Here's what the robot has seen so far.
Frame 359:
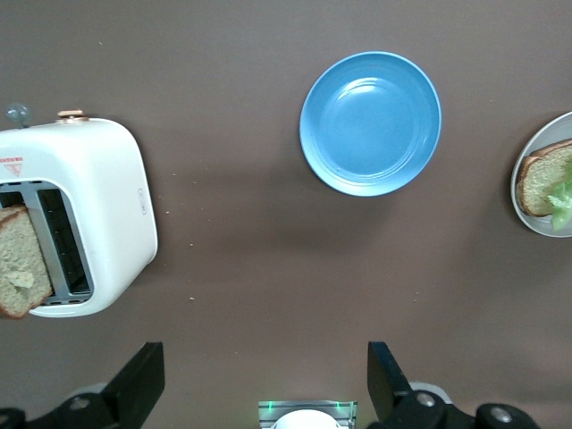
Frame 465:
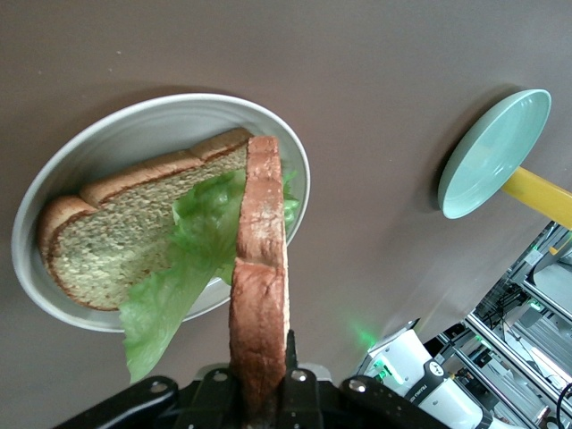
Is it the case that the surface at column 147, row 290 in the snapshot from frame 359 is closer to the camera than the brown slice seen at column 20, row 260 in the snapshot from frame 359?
nope

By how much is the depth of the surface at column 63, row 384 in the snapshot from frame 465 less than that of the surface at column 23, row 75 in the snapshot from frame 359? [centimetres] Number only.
17.0

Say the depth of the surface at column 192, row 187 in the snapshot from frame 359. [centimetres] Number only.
53.2

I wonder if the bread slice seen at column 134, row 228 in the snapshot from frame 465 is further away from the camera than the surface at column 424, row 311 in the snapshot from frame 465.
nope

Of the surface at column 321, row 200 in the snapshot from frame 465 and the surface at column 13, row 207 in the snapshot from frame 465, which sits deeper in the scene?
surface at column 321, row 200 in the snapshot from frame 465

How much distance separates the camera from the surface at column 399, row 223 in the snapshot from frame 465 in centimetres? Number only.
48.8

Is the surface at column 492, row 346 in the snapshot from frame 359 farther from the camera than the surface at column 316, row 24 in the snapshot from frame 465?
yep

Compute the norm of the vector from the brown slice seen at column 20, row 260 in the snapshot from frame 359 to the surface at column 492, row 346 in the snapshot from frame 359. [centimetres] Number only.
74.8

